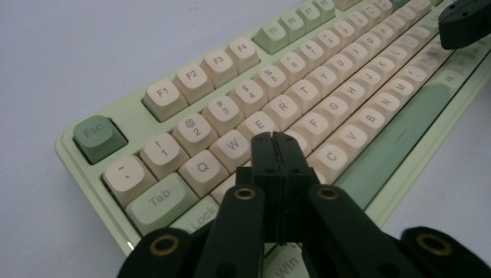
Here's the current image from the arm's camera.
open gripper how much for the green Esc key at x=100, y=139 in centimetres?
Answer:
Maybe 1.8 cm.
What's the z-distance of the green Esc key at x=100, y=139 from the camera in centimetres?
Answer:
Looks like 11.6 cm.
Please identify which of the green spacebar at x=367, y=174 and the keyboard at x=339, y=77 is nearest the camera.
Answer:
The green spacebar, it seems.
